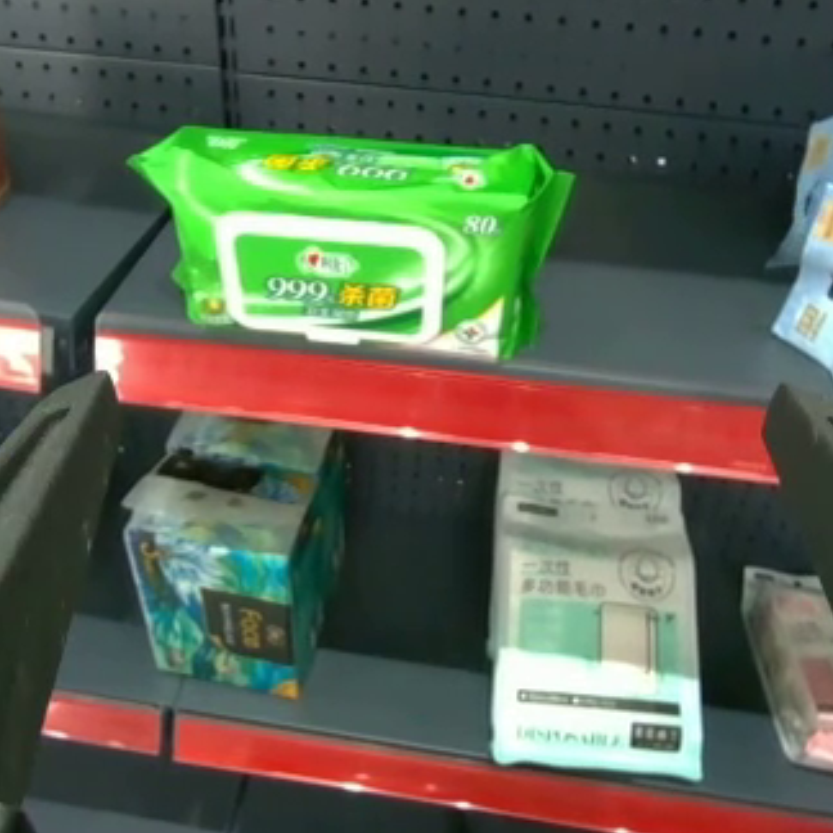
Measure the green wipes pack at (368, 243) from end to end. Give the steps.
Actual size ≈ 18.9 cm
Edge pixels: (177, 233), (546, 254)
Size in the image = √((546 - 177)² + (254 - 233)²) = 370 px
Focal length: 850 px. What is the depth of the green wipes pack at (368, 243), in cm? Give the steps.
Depth = focal length · actual size / size in the image = 850 · 18.9 / 370 = 43.4 cm
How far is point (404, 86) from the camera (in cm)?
64.4
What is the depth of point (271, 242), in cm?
41.8
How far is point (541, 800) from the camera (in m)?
0.698
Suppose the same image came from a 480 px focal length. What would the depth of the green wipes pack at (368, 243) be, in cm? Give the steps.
Depth = focal length · actual size / size in the image = 480 · 18.9 / 370 = 24.5 cm
